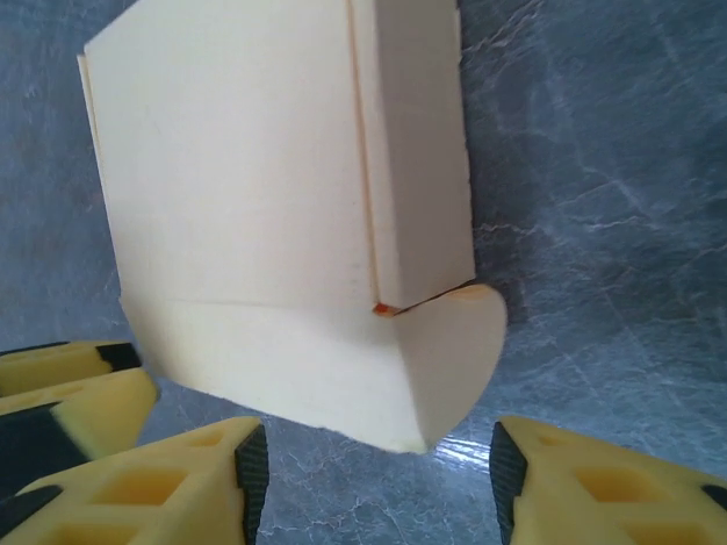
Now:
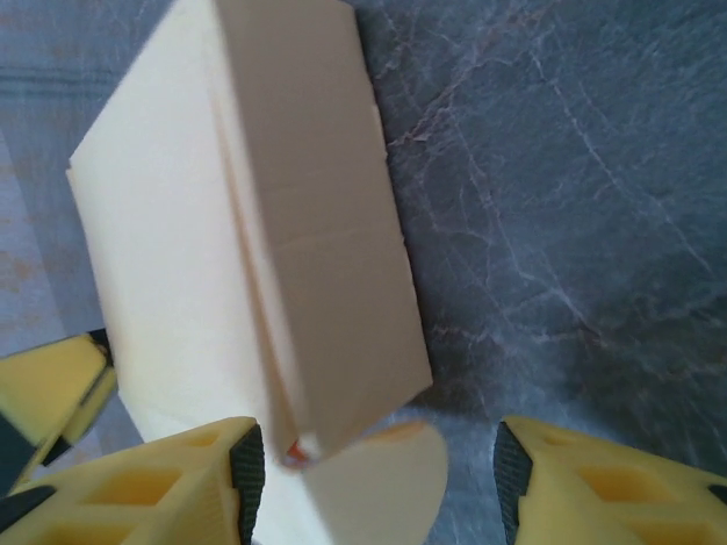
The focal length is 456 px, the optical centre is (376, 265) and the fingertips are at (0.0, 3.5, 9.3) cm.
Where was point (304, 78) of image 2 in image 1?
out of view
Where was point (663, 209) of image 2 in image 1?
out of view
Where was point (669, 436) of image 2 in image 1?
[702, 303]
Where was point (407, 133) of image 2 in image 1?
[485, 39]
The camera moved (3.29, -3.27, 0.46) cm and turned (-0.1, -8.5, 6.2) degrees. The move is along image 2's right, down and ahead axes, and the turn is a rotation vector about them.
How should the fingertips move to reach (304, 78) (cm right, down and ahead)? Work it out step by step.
Same point in image 1: out of view, so can't triangulate
Estimated depth ~ 10.0 cm
Right of the camera = (x - centre x) * depth / focal length = (304 - 376) * 10.0 / 456 = -1.6 cm
Down from the camera = (y - centre y) * depth / focal length = (78 - 265) * 10.0 / 456 = -4.1 cm
From the fingertips = (right, down, depth) - fingertips = (-1.6, -4.1, 10.0) - (0.0, 3.5, 9.3) = (-1.6, -7.6, 0.7) cm
Between the fingers? no
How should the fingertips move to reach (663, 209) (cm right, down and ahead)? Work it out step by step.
Same point in image 1: out of view, so can't triangulate
Estimated depth ~ 7.7 cm
Right of the camera = (x - centre x) * depth / focal length = (663 - 376) * 7.7 / 456 = 4.8 cm
Down from the camera = (y - centre y) * depth / focal length = (209 - 265) * 7.7 / 456 = -0.9 cm
From the fingertips = (right, down, depth) - fingertips = (4.8, -0.9, 7.7) - (0.0, 3.5, 9.3) = (4.8, -4.4, -1.6) cm
Between the fingers? no
